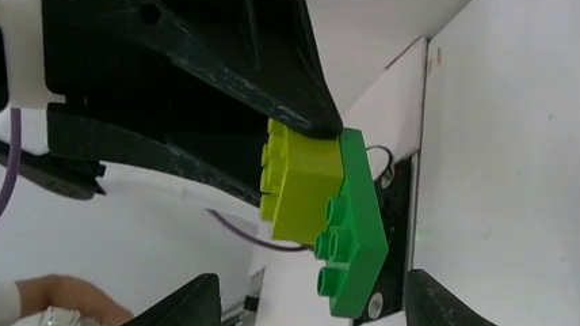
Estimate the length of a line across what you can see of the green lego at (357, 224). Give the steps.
Actual size: about 4.8 cm
Opposite edges: (336, 316), (369, 172)
Apparent size = sqrt((369 - 336)^2 + (316 - 172)^2) = 148 px
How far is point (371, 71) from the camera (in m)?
0.822
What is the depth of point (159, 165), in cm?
22.7
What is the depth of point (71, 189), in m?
0.543
